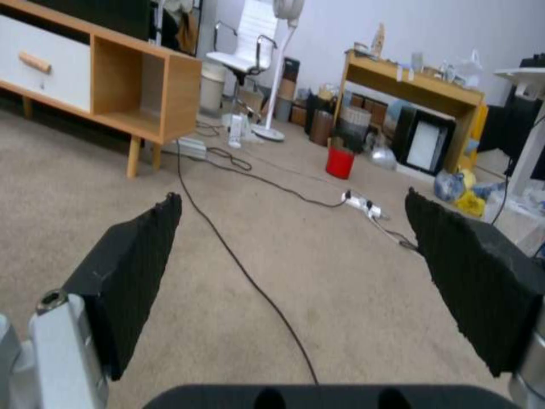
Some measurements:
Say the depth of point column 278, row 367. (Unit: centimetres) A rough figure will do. 55cm.
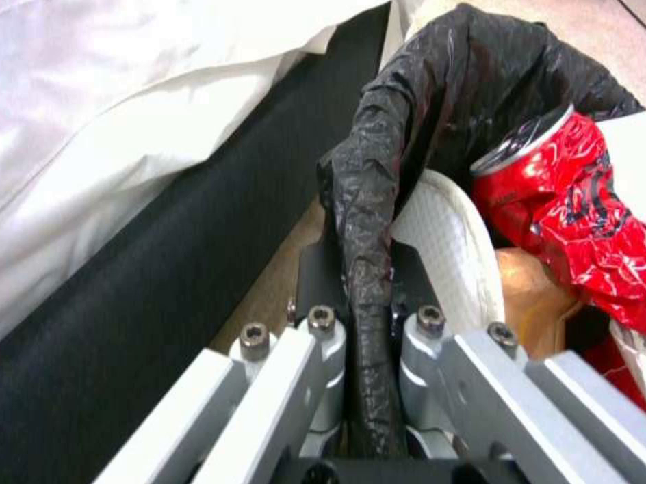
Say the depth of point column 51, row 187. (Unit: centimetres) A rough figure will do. 13cm.
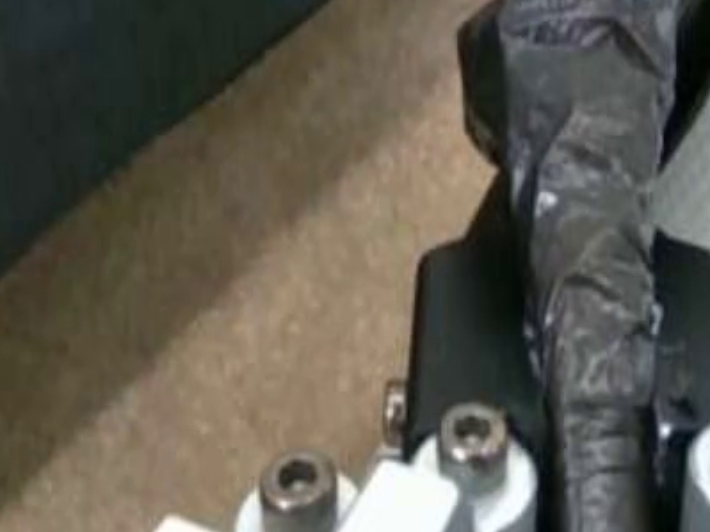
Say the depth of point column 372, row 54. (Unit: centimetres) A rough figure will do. 56cm.
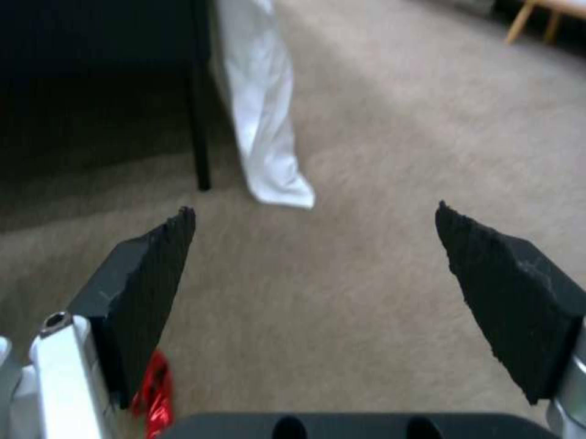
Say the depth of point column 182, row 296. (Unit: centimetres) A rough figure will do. 40cm.
